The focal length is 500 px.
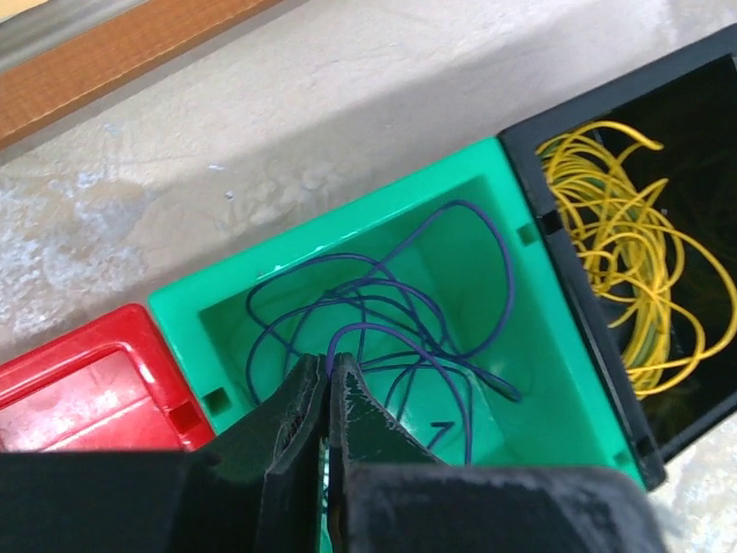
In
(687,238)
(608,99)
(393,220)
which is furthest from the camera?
(687,238)

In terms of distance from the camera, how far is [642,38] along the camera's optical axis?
0.284 m

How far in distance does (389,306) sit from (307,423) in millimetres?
144

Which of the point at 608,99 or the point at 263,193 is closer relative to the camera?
the point at 608,99

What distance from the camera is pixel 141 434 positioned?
7.96 inches

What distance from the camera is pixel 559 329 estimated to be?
172 mm

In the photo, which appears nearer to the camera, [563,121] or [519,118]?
[563,121]

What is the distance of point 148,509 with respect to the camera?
30 millimetres

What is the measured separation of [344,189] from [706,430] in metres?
0.206

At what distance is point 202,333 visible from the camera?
0.137 m

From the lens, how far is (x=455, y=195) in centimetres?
17.2

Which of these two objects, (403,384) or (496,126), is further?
(496,126)

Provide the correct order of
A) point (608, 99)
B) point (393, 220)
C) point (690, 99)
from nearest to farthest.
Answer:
point (393, 220) < point (608, 99) < point (690, 99)

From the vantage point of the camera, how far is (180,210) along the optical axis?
210 millimetres

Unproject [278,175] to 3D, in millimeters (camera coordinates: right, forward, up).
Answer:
(-40, 223, 45)

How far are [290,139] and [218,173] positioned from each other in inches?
1.40

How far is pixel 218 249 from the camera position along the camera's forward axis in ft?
0.703

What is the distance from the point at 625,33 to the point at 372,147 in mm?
167

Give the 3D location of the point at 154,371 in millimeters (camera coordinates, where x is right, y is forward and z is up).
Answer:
(-59, 134, -26)

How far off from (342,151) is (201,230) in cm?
7.4

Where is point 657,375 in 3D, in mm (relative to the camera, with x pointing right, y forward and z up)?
(151, 262, -52)

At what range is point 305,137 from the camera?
22.7cm

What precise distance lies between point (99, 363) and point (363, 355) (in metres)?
0.111
